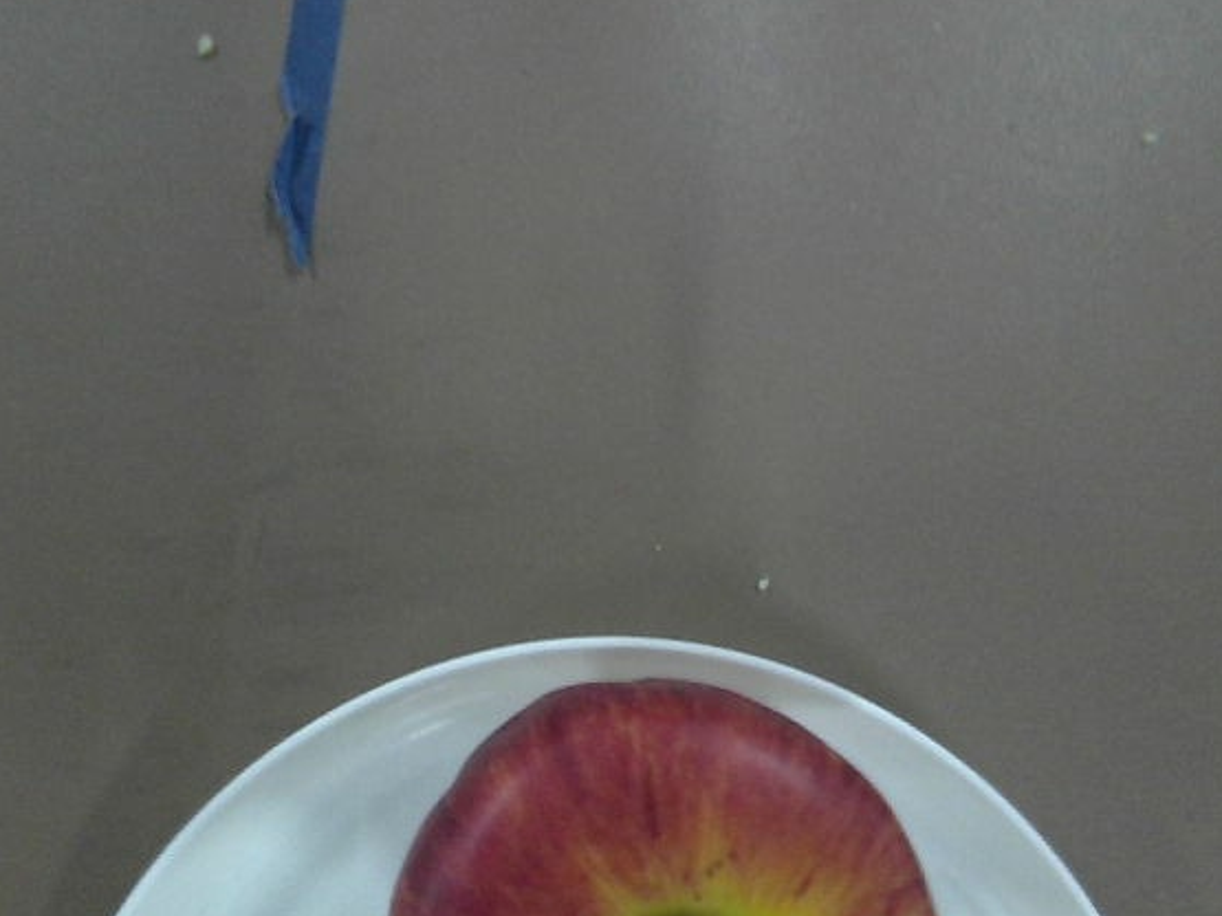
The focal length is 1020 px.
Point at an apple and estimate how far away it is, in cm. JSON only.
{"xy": [635, 818], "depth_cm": 14.1}
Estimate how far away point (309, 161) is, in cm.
19.5
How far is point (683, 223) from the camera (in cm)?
19.6
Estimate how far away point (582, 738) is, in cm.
14.9
